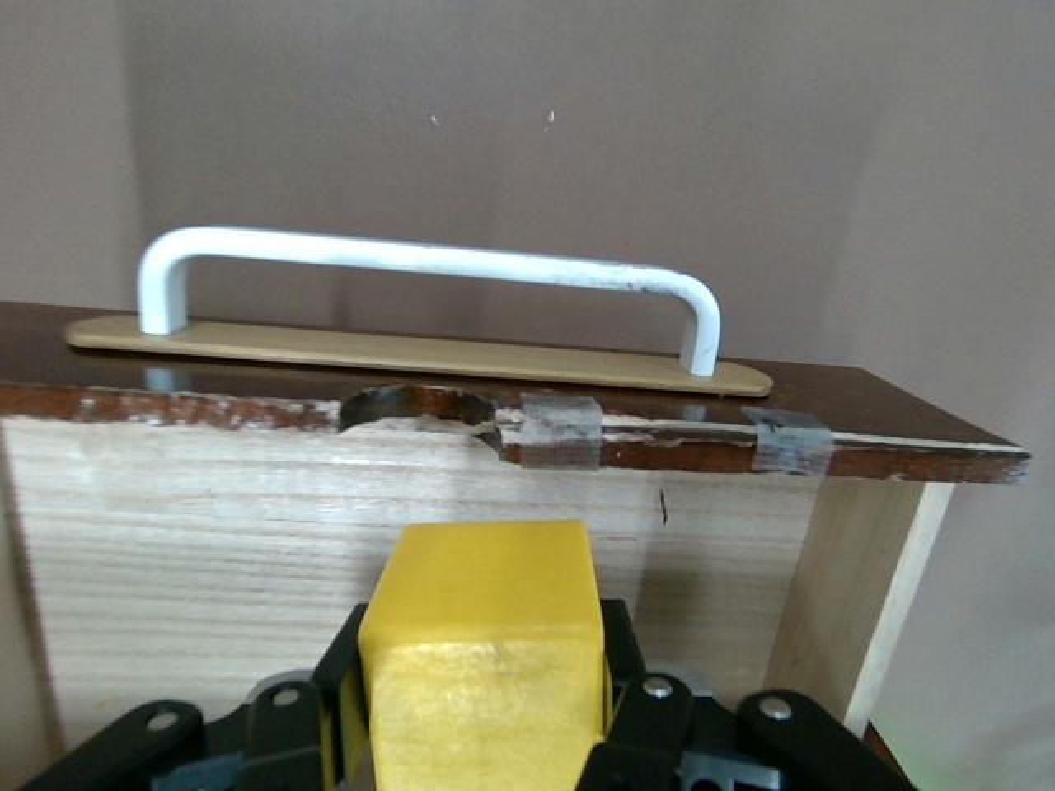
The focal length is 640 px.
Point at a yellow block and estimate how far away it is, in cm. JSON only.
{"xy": [482, 633], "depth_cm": 12.4}
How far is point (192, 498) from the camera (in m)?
0.225
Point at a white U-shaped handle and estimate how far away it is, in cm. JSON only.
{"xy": [162, 267], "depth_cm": 17.0}
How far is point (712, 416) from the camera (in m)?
0.168
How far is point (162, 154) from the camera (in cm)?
29.2
